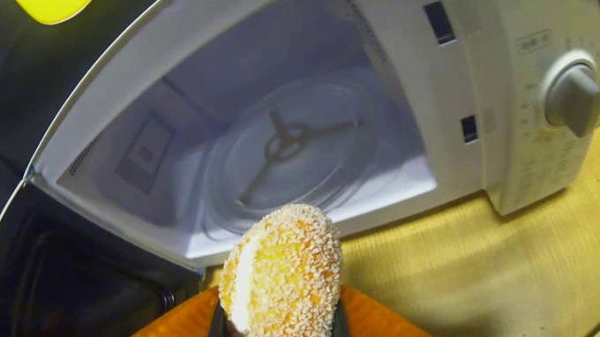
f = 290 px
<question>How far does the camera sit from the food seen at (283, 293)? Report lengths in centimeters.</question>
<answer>10.8 cm.</answer>
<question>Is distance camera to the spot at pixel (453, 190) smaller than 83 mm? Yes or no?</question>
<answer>No.</answer>
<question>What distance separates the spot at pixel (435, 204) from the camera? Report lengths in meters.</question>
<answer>0.205 m.</answer>
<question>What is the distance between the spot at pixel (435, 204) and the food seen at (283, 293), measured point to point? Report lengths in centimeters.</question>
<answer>15.2 cm.</answer>
